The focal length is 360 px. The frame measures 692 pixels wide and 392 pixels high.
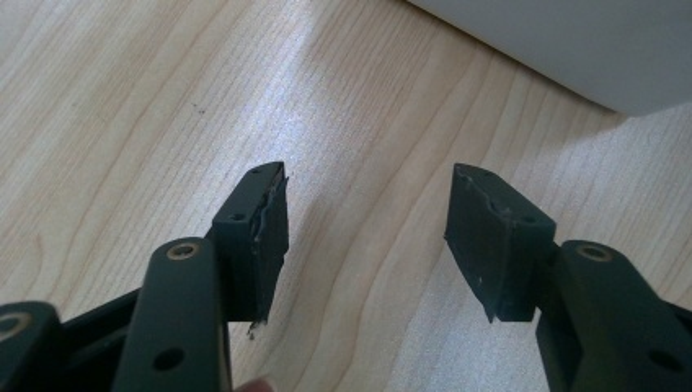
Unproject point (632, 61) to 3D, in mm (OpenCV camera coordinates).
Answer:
(93, -44, 114)

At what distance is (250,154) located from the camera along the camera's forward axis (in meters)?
0.139

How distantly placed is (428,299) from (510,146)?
0.230ft

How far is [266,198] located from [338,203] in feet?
0.174

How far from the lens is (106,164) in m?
0.137

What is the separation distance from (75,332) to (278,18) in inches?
5.10

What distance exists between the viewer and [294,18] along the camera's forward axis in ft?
0.480

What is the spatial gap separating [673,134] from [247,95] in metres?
0.177

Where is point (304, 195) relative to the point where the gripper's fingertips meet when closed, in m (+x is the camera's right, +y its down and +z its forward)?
(-0.021, 0.004, 0.031)

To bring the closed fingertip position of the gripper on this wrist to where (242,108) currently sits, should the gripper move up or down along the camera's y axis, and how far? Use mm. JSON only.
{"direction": "up", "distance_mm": 30}

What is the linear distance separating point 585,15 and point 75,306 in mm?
200

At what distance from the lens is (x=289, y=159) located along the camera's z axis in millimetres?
140

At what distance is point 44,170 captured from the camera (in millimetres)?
135

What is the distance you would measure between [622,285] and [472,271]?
3.7 centimetres

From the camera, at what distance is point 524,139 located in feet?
0.474

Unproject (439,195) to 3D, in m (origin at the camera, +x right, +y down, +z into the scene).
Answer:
(0.037, 0.000, 0.141)

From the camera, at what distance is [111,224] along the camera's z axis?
0.441 ft

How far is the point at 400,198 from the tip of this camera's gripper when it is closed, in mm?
37

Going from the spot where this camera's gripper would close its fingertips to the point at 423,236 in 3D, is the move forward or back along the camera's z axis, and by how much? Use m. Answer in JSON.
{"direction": "forward", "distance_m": 0.031}

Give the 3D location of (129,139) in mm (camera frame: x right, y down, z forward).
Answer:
(-85, -22, 138)

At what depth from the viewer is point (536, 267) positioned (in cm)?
7.7

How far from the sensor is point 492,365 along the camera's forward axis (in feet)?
0.441
